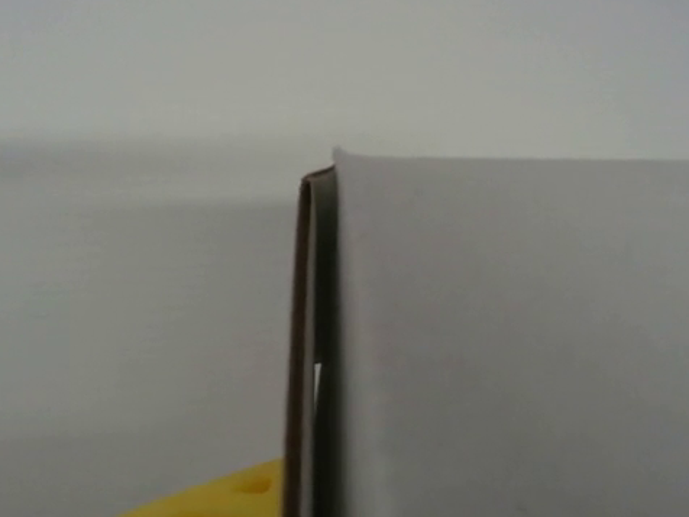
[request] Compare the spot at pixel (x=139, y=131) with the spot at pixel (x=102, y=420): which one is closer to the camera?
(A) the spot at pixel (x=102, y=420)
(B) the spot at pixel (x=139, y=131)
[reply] (A) the spot at pixel (x=102, y=420)
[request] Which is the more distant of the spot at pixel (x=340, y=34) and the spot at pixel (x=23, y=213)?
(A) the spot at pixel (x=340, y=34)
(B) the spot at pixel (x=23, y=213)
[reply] (A) the spot at pixel (x=340, y=34)
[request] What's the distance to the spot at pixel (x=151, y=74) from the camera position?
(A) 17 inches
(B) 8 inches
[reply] (B) 8 inches
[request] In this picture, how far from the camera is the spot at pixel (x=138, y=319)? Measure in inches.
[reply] 6 inches.
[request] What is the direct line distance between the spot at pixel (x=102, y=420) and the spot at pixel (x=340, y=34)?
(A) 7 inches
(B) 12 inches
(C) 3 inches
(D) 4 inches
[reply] (A) 7 inches
